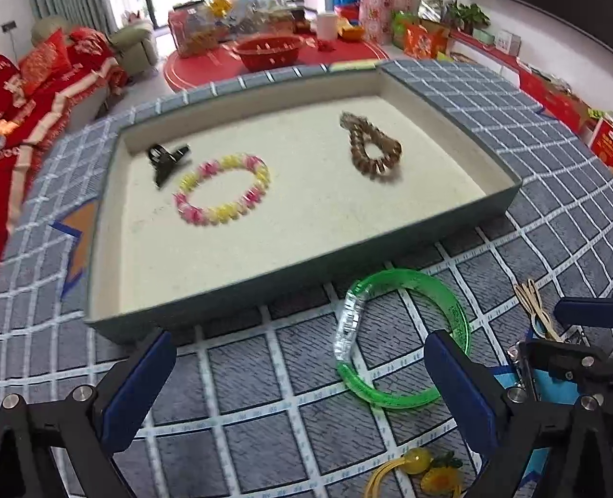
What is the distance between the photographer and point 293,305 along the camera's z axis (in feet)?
0.532

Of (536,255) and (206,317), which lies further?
(536,255)

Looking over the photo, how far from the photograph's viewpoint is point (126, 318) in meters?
0.125

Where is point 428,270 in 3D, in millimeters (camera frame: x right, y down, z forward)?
(75, 13, 171)

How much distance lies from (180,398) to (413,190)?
0.204m

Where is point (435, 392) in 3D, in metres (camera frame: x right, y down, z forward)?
(0.065, 0.071, 0.126)

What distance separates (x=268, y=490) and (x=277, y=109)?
1.027ft

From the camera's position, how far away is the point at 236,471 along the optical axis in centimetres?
11.0

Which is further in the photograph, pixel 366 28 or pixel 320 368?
pixel 366 28

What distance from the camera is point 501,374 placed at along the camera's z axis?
0.129m

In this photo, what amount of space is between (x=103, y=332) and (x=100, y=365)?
32 millimetres

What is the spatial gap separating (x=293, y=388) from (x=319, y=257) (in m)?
0.066

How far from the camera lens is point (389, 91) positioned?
284 mm

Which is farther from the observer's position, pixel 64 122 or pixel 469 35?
pixel 469 35

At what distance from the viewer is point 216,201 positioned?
0.206m

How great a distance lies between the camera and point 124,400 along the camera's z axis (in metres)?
0.064

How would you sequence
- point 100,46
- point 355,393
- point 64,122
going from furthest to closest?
point 100,46 → point 64,122 → point 355,393

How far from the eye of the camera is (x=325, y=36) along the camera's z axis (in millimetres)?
816

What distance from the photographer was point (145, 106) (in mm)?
332

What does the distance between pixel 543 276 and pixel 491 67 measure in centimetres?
200.6

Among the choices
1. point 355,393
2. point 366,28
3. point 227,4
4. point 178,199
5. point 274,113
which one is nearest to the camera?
point 355,393

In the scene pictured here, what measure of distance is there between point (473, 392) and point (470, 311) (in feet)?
0.320

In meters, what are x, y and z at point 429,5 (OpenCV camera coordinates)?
(1.054, -2.047, 1.708)
